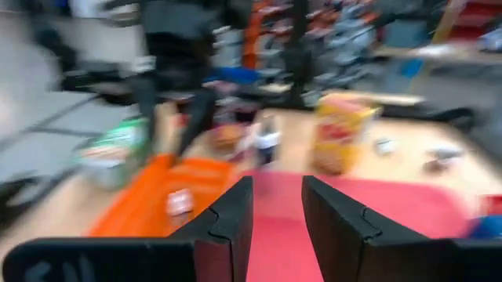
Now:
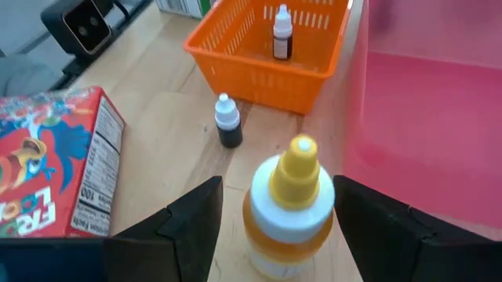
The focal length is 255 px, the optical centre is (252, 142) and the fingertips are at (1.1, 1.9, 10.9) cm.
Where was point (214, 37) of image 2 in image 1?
[112, 228]
